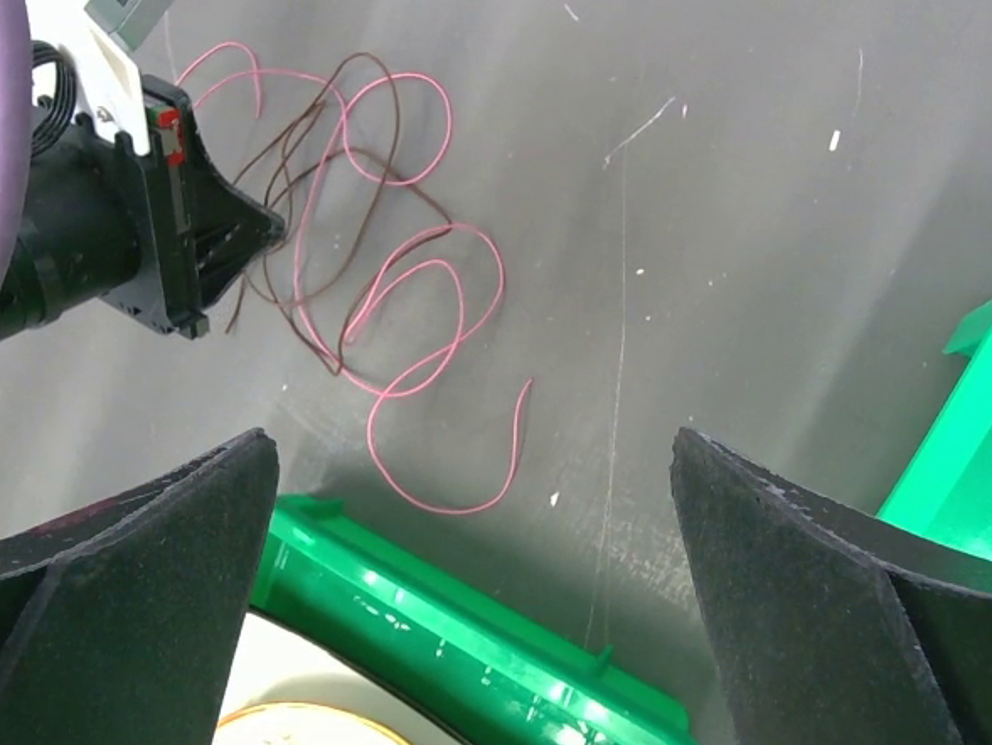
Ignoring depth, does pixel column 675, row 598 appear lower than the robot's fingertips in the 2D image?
Yes.

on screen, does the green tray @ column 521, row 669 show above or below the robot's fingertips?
Below.

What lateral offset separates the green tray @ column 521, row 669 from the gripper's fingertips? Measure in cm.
Right by 1.5 centimetres.

